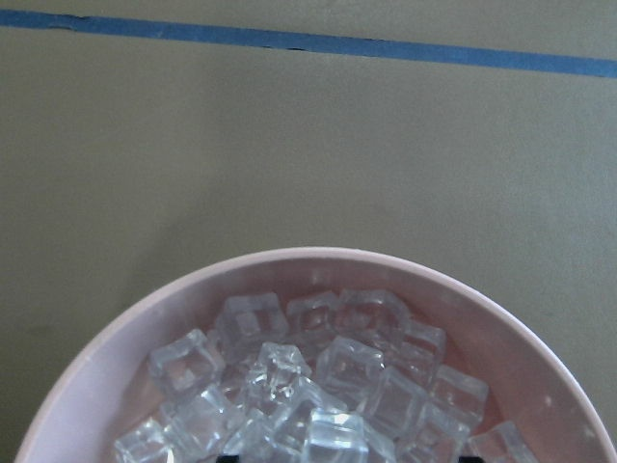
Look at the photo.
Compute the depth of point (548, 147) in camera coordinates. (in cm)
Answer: 24.8 centimeters
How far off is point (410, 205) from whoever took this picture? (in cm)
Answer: 24.6 centimeters
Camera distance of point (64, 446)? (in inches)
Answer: 6.2 inches
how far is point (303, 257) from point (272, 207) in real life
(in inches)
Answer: 4.2 inches
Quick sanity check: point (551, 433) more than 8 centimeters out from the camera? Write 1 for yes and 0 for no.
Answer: 1
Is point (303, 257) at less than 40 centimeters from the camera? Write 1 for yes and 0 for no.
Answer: 1
